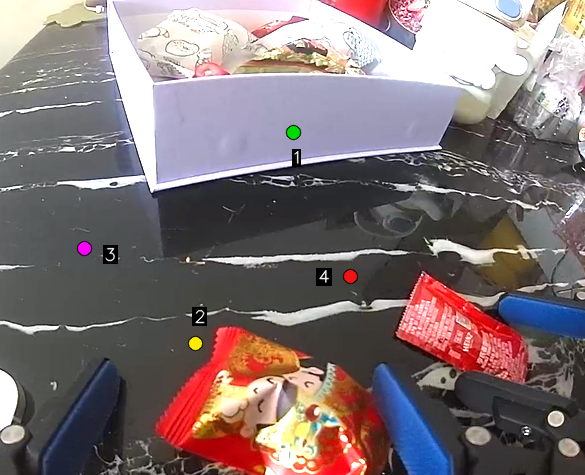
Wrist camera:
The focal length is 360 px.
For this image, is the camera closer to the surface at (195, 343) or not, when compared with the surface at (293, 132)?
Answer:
yes
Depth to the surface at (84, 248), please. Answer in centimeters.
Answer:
14.0cm
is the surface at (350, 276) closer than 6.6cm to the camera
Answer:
no
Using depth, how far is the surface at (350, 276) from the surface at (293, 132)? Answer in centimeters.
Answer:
8.4cm
